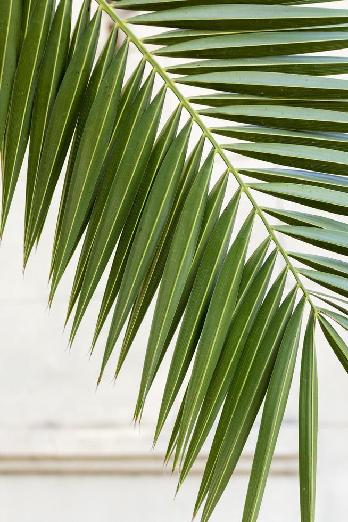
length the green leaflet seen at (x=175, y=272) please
around 11.8 in

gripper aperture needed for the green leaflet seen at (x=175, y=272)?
My estimate is 1.0 in.

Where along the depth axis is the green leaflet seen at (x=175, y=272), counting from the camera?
Roughly 27.6 in from the viewpoint.

